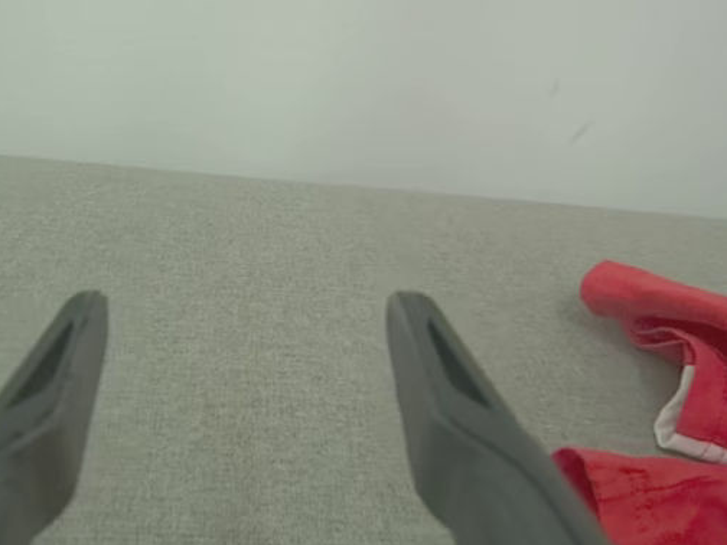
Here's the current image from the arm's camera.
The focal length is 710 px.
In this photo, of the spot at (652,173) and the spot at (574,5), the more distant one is the spot at (652,173).
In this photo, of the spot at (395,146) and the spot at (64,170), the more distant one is the spot at (395,146).
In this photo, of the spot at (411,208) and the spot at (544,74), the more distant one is the spot at (544,74).
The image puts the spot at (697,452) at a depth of 24.4 cm.
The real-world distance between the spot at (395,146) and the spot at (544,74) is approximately 12.0 cm.
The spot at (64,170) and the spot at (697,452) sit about 32.7 cm from each other.
